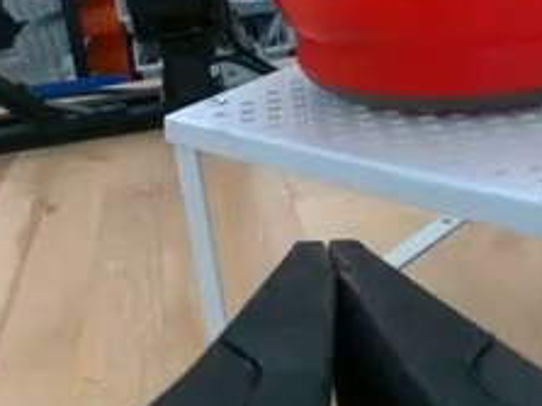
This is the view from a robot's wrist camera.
how much behind the spot at pixel (387, 339) is the spot at pixel (244, 71)
(Unit: m) A rough figure will do. Leave out the unit. 0.74
Which one is less deep in the scene, the spot at pixel (3, 261) or the spot at pixel (47, 353)? spot at pixel (47, 353)
Compare the depth of the spot at pixel (234, 61) and the spot at pixel (88, 387); which is closer to the camera? spot at pixel (88, 387)
how far apart the spot at pixel (234, 61) and the spot at pixel (88, 387)
(Unit: m) A rough figure will do. Leave out the unit. 0.47
How far away does the spot at pixel (88, 375) sit from the point where this was shot (m)? A rough figure will do. Leave out the unit. 0.41
Checking: how far is the spot at pixel (3, 261) from the spot at pixel (387, 339) (m)? A rough figure will do. Leave out the unit. 0.50
